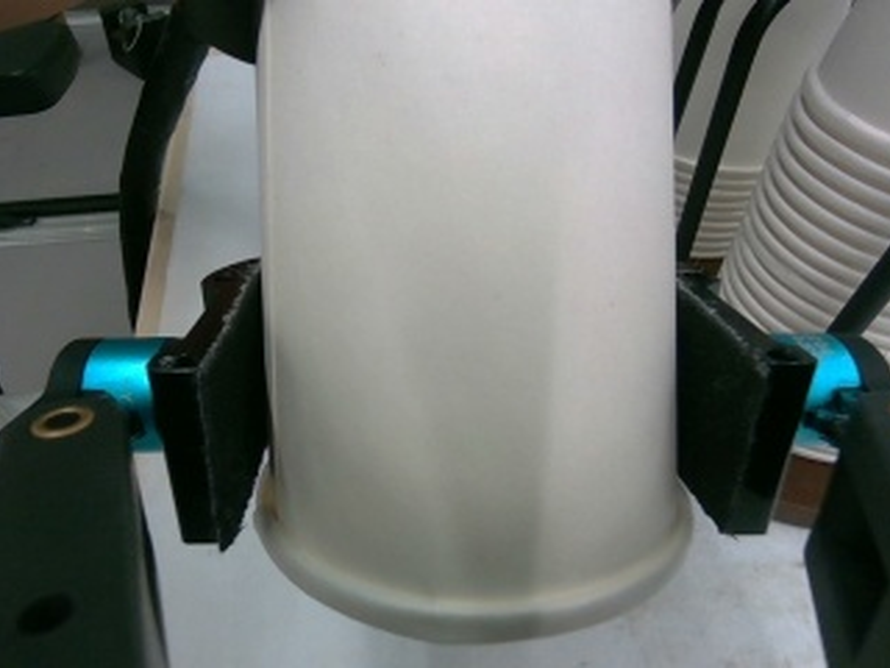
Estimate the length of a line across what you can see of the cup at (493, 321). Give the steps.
True span ≈ 5.9 cm
Edge pixels: (265, 321), (674, 321)
Span in the image = 674 − 265 = 409 px
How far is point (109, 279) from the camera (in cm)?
120.6
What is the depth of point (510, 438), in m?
0.078
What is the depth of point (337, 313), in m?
0.080
